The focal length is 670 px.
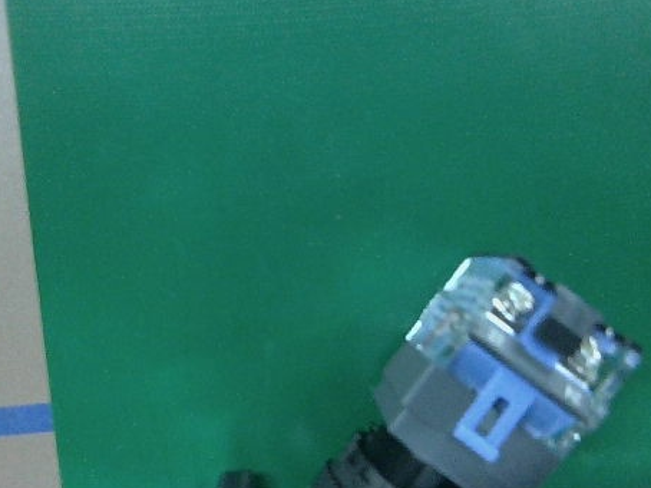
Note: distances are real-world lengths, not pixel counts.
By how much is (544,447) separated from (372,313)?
0.152 ft

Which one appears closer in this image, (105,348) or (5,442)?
(105,348)

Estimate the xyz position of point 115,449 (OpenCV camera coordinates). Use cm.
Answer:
(-4.8, 4.7, 15.0)

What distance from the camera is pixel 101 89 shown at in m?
0.145

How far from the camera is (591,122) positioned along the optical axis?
14.5 centimetres

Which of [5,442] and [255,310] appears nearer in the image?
[255,310]

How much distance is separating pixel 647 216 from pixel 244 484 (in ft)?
0.345

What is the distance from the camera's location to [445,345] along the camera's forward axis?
0.123 m

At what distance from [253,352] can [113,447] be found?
0.039m

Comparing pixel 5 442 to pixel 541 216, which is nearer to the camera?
pixel 541 216

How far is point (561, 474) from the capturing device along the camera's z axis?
5.92 inches

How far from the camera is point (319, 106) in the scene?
145 millimetres

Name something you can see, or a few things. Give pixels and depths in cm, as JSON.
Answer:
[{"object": "green-capped button", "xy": [492, 411], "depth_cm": 11.9}]

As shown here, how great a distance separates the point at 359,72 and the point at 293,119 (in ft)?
0.057

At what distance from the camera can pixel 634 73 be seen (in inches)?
5.67

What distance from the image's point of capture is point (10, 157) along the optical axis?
21.6cm

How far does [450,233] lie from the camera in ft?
0.483

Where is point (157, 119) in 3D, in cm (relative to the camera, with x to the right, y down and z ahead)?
(-3.7, -2.7, 14.5)
